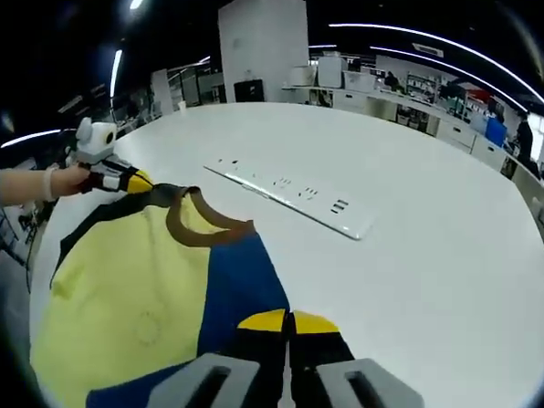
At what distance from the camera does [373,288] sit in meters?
0.13

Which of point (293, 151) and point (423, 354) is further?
point (293, 151)

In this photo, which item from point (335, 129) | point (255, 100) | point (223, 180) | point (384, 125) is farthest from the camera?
point (255, 100)

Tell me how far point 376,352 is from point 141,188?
376mm

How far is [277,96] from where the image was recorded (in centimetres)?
237.2

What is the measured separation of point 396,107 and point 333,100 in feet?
8.25

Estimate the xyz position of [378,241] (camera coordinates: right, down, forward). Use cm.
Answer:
(10.7, 3.6, 17.0)

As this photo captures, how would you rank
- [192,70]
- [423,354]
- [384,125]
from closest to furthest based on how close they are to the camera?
[423,354], [384,125], [192,70]

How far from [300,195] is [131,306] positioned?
0.749ft

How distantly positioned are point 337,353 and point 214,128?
656 millimetres

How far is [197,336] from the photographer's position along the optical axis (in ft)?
0.36

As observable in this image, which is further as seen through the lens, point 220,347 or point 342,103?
point 342,103

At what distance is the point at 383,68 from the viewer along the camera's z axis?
144.27 inches

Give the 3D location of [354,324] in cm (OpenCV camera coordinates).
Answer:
(6.0, 8.7, 11.1)

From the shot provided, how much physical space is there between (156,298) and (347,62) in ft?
8.27

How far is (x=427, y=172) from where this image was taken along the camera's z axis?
0.916 feet

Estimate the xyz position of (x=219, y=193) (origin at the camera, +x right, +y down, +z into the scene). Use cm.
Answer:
(-7.3, -1.5, 26.3)

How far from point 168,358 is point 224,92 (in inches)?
139.38

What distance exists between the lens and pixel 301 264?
0.528 feet

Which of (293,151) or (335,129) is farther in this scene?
(335,129)

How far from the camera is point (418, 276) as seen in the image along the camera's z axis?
13.1cm

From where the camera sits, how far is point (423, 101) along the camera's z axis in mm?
3228

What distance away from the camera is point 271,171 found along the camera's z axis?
0.30 m
